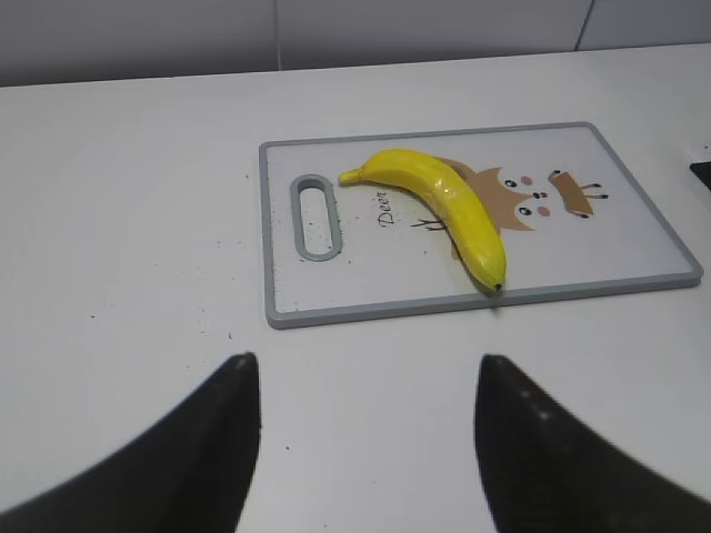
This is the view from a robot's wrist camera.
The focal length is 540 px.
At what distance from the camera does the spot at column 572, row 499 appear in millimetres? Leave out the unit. 71
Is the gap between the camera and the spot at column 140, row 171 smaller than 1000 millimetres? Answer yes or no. Yes.
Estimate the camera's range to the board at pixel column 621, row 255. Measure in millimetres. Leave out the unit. 461
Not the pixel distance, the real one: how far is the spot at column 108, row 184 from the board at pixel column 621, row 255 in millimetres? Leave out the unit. 455
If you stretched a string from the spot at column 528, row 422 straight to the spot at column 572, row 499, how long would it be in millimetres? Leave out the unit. 18
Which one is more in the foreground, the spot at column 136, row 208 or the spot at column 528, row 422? spot at column 528, row 422
